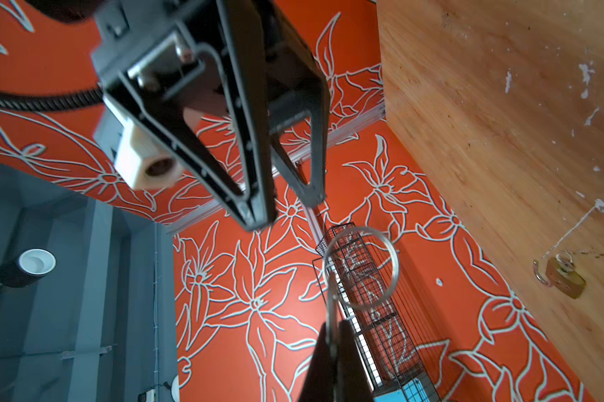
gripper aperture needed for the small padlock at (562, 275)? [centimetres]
3.9 cm
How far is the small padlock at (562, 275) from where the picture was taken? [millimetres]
358 mm
